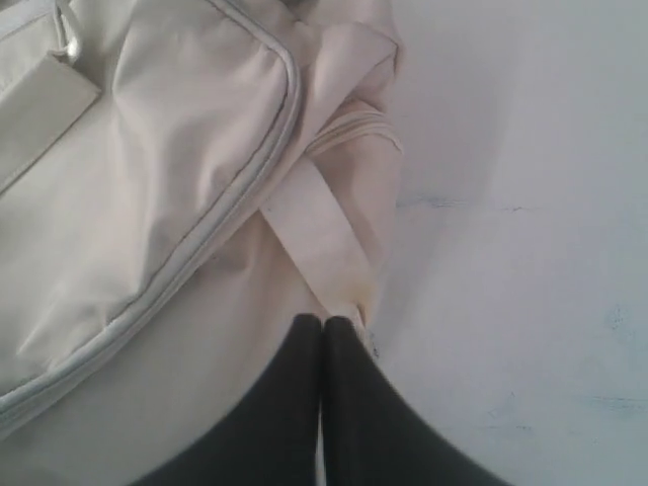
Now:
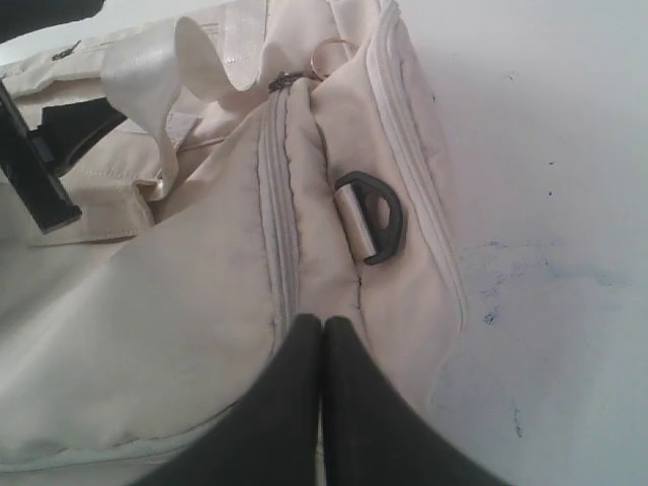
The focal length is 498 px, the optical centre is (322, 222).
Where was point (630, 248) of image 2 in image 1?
[455, 171]
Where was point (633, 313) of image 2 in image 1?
[462, 229]
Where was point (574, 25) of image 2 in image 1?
out of view
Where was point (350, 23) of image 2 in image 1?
out of view
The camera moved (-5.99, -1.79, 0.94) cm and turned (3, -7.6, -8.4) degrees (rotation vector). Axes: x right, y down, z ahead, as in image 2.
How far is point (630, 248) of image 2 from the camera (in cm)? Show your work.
In image 1: (455, 171)
Lens distortion: small
Corrected for the turn = (455, 171) rotated by (-3, 7.6, 8.4) degrees = (533, 221)
Disparity in x = 533 − 630 = -97 px
Pixels from centre = 533 − 322 = 211 px
Depth = (focal length × move right − pixels from centre × move ahead) / disparity = (498 × (-5.99) − 211 × 0.94) / (-97) = (-2983.02 − 198.34) / (-97) = -3181.36 / (-97) = 32.8 cm
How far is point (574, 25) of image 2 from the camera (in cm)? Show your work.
In image 1: out of view, so can't triangulate
Depth by eye ≈ 39.4 cm
